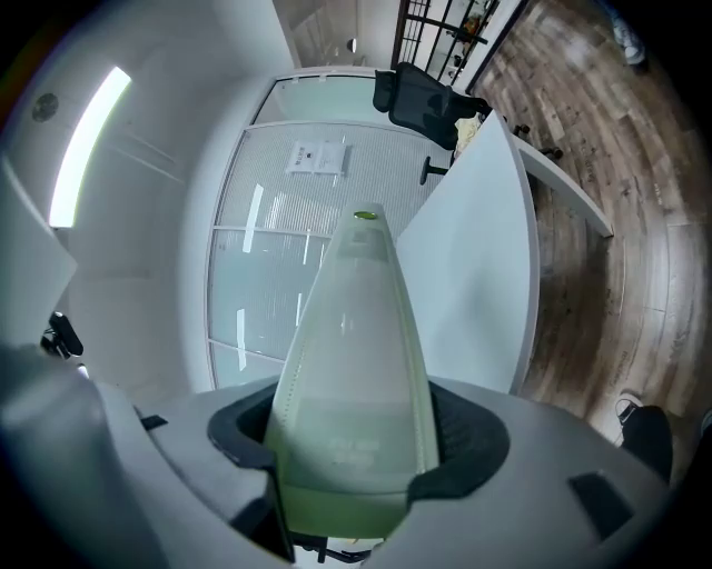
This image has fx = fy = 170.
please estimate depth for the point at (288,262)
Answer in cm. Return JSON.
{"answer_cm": 123.8}

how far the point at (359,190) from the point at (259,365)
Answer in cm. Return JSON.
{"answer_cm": 170.8}

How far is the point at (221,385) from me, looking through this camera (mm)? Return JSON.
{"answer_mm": 1351}

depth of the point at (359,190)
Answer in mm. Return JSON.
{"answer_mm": 1184}

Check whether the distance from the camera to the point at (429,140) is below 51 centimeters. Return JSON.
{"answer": false}

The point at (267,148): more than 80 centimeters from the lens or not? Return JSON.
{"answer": true}

